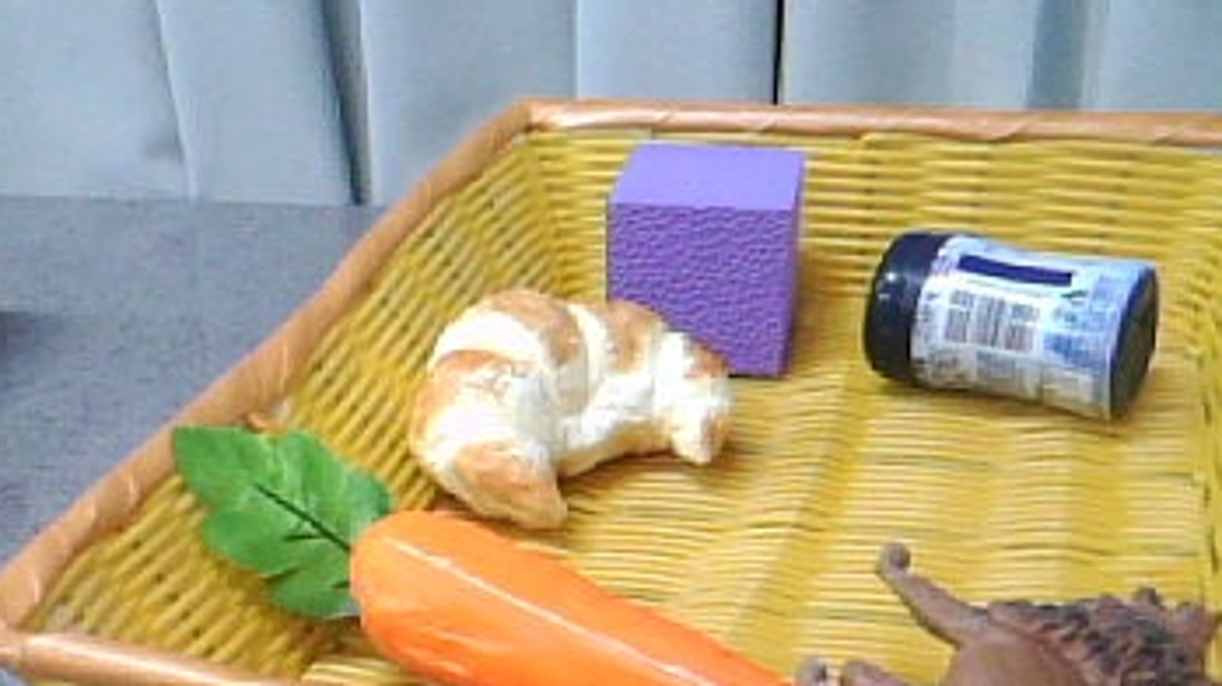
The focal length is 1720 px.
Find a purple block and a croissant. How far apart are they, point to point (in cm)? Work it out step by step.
Purple block: pixel (702, 222), depth: about 55.6 cm
Croissant: pixel (547, 386), depth: about 51.2 cm
Difference across the image: about 7.7 cm
Depth difference = 55.6 - 51.2 = 4.4 cm
Straight-line distance = sqrt(difference across the image^2 + depth difference^2) = sqrt(7.7^2 + 4.4^2) = 8.9 cm
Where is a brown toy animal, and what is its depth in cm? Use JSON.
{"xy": [1052, 684], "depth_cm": 36.8}
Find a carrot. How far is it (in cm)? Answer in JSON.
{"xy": [463, 607], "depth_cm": 41.0}
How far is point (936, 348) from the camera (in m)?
0.542
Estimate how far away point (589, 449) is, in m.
0.524
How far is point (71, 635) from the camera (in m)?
0.357
